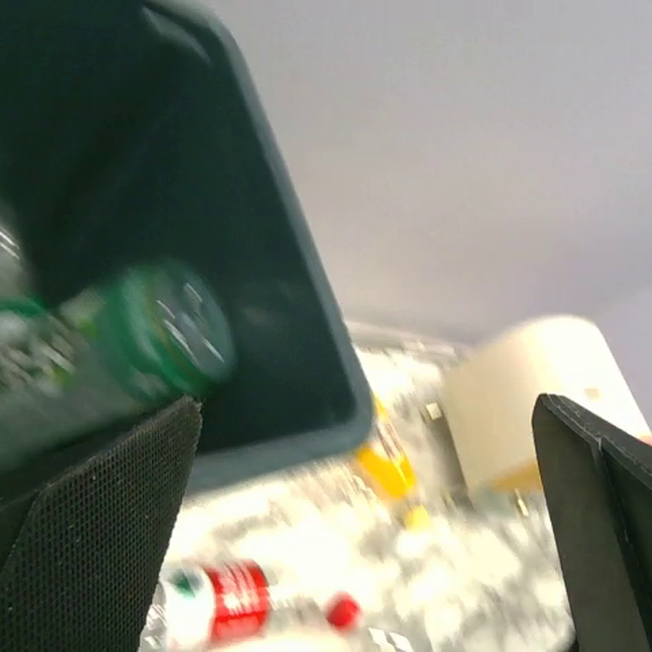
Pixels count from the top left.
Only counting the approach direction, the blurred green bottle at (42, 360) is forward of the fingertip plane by 8.3 cm.
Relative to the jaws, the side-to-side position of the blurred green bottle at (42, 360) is 15.3 cm to the left.
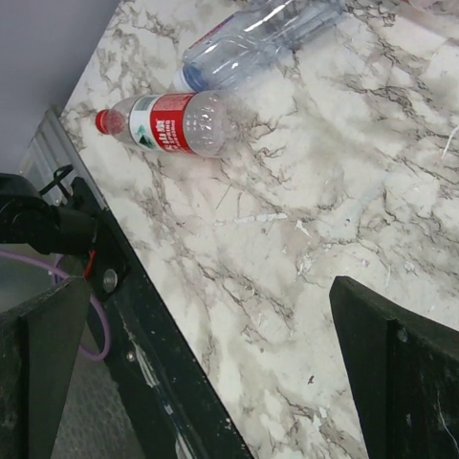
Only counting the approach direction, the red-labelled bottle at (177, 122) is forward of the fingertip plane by 25.8 cm.
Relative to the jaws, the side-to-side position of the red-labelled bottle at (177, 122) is 3.7 cm to the left.
